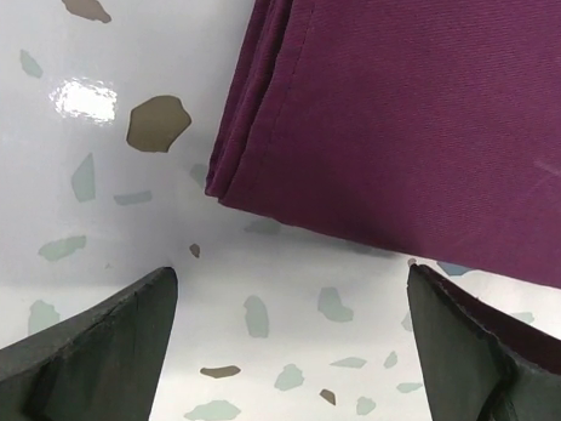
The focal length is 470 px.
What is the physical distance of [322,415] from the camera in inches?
7.64

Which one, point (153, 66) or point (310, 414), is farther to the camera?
point (310, 414)

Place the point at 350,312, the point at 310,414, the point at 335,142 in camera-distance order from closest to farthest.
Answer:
the point at 335,142 < the point at 350,312 < the point at 310,414

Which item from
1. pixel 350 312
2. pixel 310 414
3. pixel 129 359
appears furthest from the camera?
pixel 310 414

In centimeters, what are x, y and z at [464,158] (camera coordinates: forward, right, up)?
(14.0, 5.6, 1.6)

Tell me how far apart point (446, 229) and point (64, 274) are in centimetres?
12.2

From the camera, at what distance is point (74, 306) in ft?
0.52

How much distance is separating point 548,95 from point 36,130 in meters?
0.14

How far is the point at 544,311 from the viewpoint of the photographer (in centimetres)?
17.5

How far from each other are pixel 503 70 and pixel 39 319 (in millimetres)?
163

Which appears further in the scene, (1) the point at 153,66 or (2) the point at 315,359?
(2) the point at 315,359

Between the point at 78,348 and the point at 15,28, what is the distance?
0.260ft

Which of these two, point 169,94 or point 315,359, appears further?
point 315,359

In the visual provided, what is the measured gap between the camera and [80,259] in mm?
150

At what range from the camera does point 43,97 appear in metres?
0.13

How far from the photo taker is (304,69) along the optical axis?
4.86 inches

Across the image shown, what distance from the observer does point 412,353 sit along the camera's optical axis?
0.18 m

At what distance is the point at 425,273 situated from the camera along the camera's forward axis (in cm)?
13.0

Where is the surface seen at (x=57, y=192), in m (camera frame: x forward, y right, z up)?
(0.139, -0.063, 0.005)

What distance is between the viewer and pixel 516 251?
15.9cm

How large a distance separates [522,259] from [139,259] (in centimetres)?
13.0

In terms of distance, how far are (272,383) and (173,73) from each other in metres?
0.12

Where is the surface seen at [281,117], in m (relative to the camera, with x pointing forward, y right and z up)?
(0.129, 0.000, 0.026)
